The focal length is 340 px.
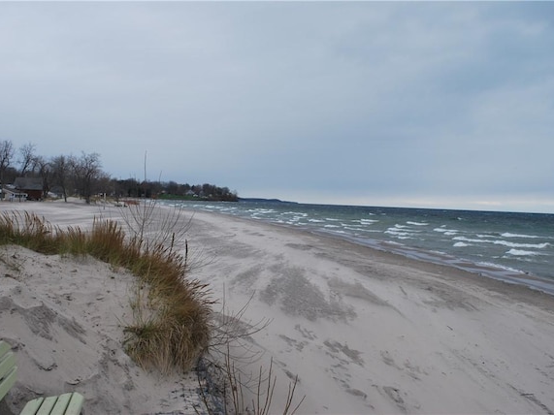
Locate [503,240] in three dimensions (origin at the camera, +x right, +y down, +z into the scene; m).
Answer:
(16.51, 2.46, 25.04)

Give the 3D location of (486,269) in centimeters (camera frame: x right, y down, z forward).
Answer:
(821, 242, 1342)

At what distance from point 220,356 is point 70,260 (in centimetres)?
248

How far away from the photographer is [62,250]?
4.77m

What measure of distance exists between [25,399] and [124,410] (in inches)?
24.9

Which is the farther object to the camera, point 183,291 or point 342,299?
point 342,299

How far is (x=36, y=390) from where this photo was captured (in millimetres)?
2296

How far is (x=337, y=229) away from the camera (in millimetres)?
29302

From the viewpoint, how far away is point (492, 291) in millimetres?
9538

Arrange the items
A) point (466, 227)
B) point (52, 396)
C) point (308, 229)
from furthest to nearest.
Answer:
point (466, 227)
point (308, 229)
point (52, 396)

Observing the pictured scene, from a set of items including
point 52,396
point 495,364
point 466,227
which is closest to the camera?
point 52,396

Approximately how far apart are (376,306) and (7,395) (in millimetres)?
6103

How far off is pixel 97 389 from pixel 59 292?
63.0 inches

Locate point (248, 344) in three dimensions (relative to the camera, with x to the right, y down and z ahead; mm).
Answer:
(-355, 1735, 4323)

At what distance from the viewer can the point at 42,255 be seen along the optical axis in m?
4.51

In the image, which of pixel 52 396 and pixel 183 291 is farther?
pixel 183 291

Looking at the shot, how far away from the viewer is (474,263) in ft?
48.5

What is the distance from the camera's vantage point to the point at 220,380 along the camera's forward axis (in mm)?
3246

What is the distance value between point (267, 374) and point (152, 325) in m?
1.37

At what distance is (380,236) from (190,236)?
48.3 feet

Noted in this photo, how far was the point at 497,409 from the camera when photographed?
3896mm

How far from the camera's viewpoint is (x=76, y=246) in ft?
15.6

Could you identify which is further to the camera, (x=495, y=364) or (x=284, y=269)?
(x=284, y=269)
